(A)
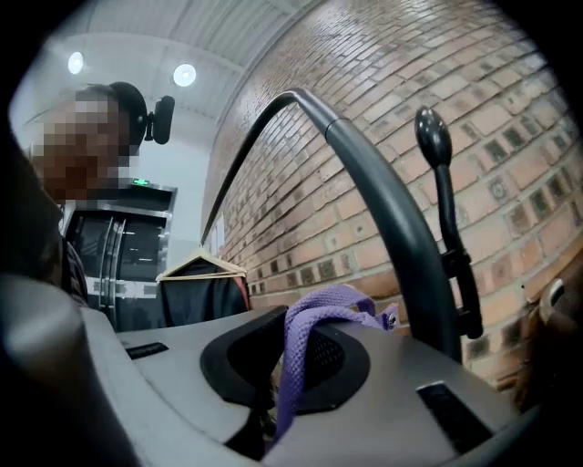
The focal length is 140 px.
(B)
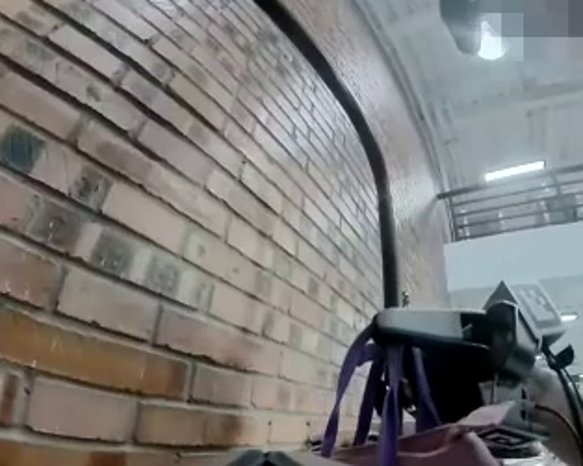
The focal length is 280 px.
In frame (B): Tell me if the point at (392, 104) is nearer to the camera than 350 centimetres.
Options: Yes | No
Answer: Yes
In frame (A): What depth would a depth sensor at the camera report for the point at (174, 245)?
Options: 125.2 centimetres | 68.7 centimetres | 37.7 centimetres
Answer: 125.2 centimetres
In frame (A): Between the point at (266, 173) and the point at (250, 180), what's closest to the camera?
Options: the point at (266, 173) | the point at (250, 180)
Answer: the point at (266, 173)
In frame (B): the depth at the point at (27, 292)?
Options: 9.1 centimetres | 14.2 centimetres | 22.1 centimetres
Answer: 22.1 centimetres
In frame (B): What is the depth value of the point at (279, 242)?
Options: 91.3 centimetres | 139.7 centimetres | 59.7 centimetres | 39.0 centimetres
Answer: 59.7 centimetres
